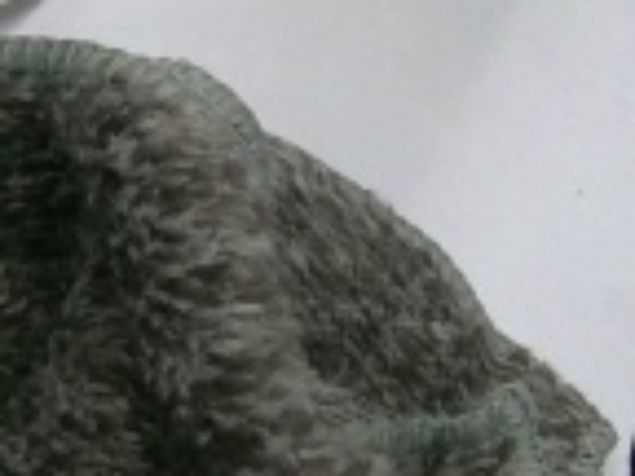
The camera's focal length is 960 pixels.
How far does the spot at (438, 266) lie from the point of view of this shot, in mm? 178
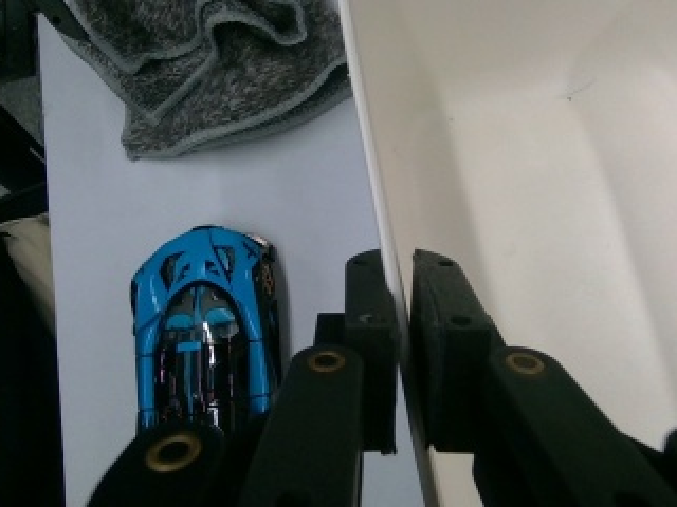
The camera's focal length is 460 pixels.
How far does the spot at (631, 372) lie from the point of view of this shot, in mm? 201
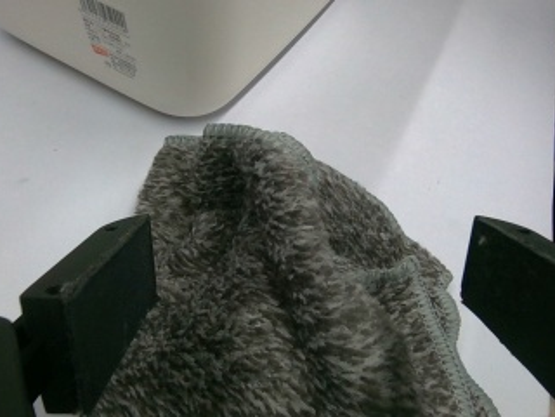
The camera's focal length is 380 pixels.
How far does the spot at (361, 178) lie from the point of view of this shot, in mm? 209
